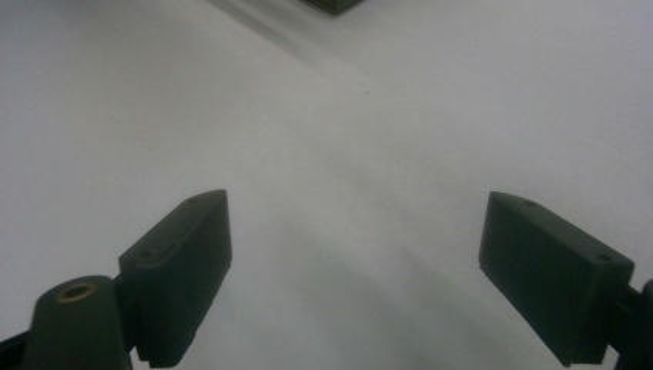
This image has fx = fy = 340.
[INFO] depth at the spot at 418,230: 14.1 cm
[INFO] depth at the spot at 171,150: 16.7 cm
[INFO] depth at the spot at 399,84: 18.4 cm
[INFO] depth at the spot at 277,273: 13.5 cm
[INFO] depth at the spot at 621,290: 6.2 cm
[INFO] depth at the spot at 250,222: 14.6 cm
